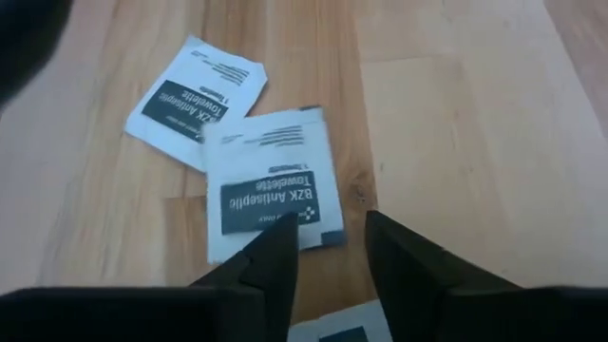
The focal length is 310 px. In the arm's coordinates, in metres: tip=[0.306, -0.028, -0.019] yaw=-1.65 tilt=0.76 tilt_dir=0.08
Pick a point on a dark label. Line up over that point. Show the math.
Dark label: at (178, 107)
Going straight down, the gripper lands at: (334, 227)
Error right in the picture ~ -0.065 m
Error up in the picture ~ 0.054 m
Picture right, in the arm's axes = (cos(yaw), sin(yaw)) = (cos(-1.65), sin(-1.65)) = (-0.079, -0.997)
Picture up, in the arm's axes = (-sin(yaw), cos(yaw)) = (0.997, -0.079)
Move = error right * picture right + error up * picture up = -0.065 * (-0.079, -0.997) + 0.054 * (0.997, -0.079) = (0.059, 0.061) m
Goal = tip + move = (0.306, -0.028) + (0.059, 0.061) = (0.365, 0.033) m
Distance to move = sqrt(0.059**2 + 0.061**2) = 0.085 m
Already lined up (within 0.02 m)? 0.085 >= 0.02, so no
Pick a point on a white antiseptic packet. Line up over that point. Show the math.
White antiseptic packet: at (205, 90)
Going straight down, the gripper lands at: (334, 227)
Error right in the picture ~ -0.054 m
Error up in the picture ~ 0.062 m
Picture right, in the arm's axes = (cos(yaw), sin(yaw)) = (cos(-1.65), sin(-1.65)) = (-0.079, -0.997)
Picture up, in the arm's axes = (-sin(yaw), cos(yaw)) = (0.997, -0.079)
Move = error right * picture right + error up * picture up = -0.054 * (-0.079, -0.997) + 0.062 * (0.997, -0.079) = (0.066, 0.049) m
Goal = tip + move = (0.306, -0.028) + (0.066, 0.049) = (0.372, 0.021) m
Distance to move = sqrt(0.066**2 + 0.049**2) = 0.082 m
Already lined up (within 0.02 m)? 0.082 >= 0.02, so no
